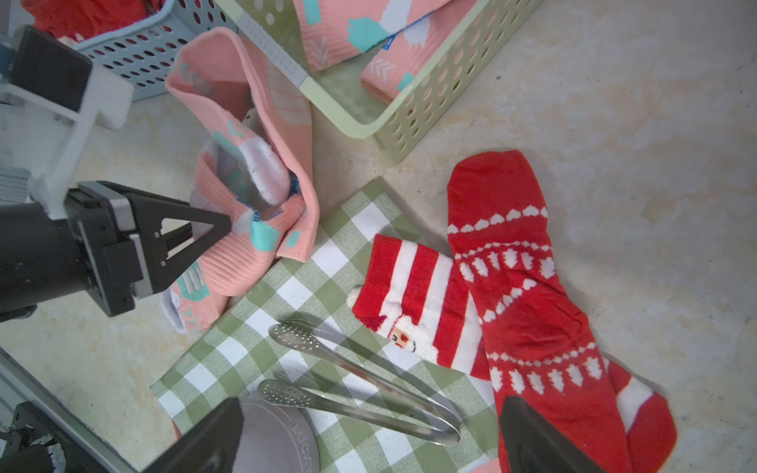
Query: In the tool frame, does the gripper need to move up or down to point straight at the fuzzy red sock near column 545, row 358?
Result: down
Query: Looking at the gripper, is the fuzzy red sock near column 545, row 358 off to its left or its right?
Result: right
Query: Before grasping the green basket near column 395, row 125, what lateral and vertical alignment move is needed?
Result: right by 0.013 meters, up by 0.079 meters
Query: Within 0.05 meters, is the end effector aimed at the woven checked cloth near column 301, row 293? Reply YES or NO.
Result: NO
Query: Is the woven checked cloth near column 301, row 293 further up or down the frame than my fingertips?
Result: up
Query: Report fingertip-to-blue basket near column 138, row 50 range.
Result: approximately 0.379 meters
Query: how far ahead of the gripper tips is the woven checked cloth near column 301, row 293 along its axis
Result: approximately 0.141 meters
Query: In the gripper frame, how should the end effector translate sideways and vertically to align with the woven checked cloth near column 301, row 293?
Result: left by 0.069 meters, down by 0.054 meters
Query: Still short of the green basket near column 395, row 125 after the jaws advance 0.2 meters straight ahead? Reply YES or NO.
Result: NO
